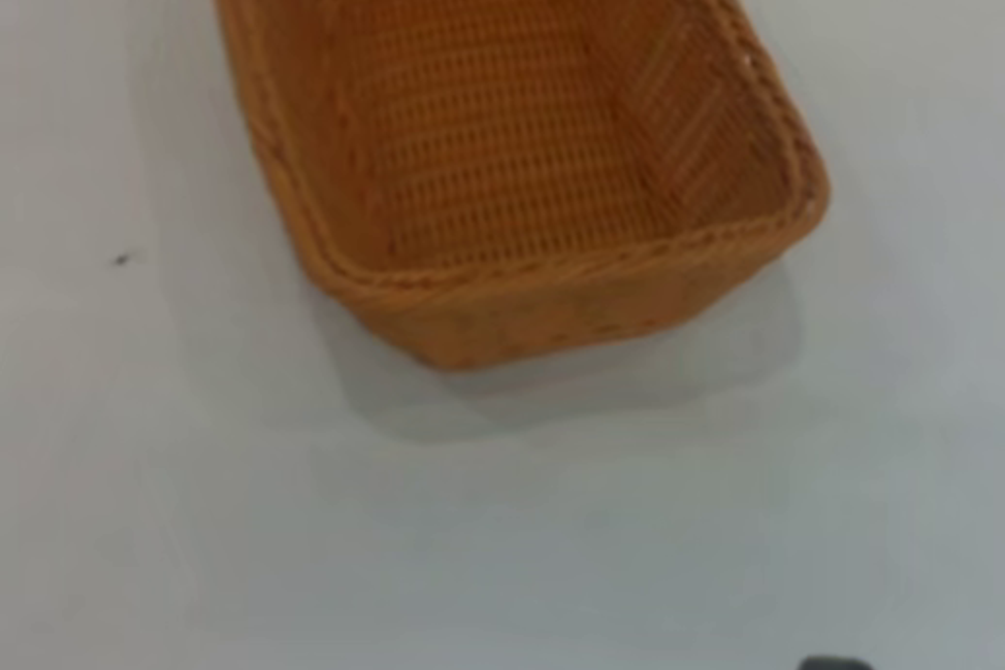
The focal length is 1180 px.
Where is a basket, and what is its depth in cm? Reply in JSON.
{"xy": [518, 166], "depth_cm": 54.7}
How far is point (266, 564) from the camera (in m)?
0.451
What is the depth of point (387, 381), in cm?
49.4
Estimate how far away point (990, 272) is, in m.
0.546
